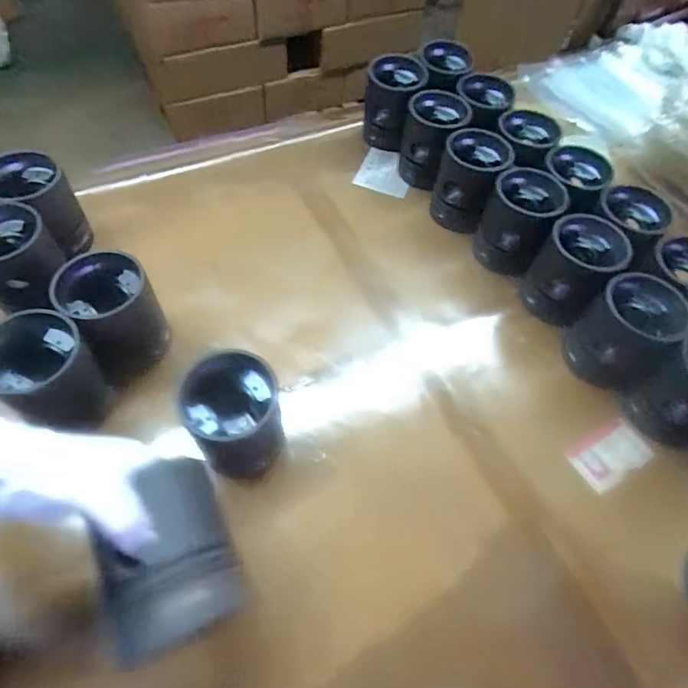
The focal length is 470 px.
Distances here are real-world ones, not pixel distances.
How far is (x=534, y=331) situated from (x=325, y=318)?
0.909ft

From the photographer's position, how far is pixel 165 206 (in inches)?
27.47

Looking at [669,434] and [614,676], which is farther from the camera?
[669,434]

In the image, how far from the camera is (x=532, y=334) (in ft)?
2.058

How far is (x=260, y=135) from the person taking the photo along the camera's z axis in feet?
2.501

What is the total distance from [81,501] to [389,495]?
35.3 cm

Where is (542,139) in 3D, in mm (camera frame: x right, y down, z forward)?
(297, -306, 709)

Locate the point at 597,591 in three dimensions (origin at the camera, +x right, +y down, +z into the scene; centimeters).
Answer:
(28.1, 27.5, 52.5)

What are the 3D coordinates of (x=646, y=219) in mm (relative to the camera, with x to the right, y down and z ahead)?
(398, -164, 624)

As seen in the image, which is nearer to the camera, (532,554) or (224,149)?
(532,554)

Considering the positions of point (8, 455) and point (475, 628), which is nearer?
point (8, 455)

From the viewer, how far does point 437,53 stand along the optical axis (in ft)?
2.607

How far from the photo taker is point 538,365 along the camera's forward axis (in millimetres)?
612

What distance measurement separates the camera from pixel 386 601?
487mm

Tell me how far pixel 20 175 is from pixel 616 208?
77.4 cm

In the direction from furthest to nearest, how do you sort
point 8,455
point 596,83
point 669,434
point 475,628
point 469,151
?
1. point 596,83
2. point 469,151
3. point 669,434
4. point 475,628
5. point 8,455

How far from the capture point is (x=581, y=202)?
64.8 cm

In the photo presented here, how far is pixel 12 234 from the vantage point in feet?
1.795

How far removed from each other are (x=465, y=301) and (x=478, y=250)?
8.4 cm

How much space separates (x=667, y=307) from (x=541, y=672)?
410 millimetres

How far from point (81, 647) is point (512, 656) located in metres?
0.400

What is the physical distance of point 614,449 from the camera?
1.789ft

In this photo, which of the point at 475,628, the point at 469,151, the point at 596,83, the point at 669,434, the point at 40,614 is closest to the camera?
the point at 40,614
